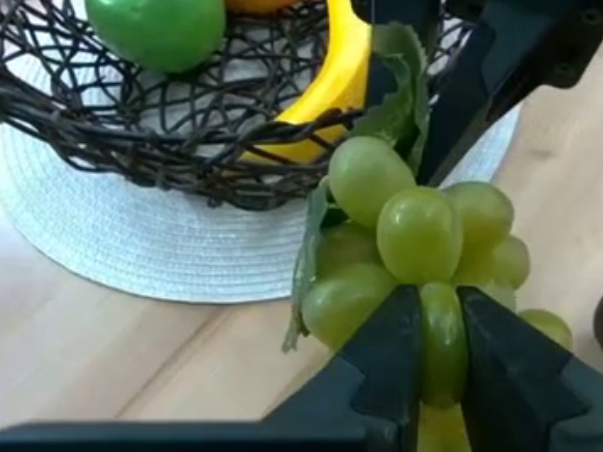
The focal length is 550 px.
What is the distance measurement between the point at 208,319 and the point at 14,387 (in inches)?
3.71

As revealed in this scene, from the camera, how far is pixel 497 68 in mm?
126

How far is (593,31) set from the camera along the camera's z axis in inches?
5.02

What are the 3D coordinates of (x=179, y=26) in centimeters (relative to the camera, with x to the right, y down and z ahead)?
(-7.2, -12.1, 34.2)

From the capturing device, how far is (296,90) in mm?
365

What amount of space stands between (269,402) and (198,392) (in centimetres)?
3.5

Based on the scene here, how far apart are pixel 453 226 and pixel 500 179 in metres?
0.231

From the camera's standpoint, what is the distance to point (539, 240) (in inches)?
11.54

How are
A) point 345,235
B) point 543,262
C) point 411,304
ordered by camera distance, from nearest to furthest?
point 411,304 < point 345,235 < point 543,262

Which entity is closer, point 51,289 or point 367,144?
point 367,144

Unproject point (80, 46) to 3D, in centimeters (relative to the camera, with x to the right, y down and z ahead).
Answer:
(-14.2, -11.8, 38.0)

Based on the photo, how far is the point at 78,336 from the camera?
299 millimetres

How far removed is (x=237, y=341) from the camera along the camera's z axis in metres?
0.285

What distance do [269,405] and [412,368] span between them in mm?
207

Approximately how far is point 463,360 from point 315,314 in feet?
0.113

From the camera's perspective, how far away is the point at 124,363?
28.7cm

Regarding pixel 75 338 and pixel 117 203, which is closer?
pixel 75 338

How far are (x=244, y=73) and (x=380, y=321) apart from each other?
324 mm

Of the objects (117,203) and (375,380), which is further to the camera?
(117,203)

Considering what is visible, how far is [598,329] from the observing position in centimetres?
23.4

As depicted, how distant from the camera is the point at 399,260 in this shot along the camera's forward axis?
0.356 ft

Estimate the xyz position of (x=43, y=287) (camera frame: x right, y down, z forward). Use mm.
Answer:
(-136, 33, 317)

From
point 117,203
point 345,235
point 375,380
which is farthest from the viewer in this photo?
point 117,203
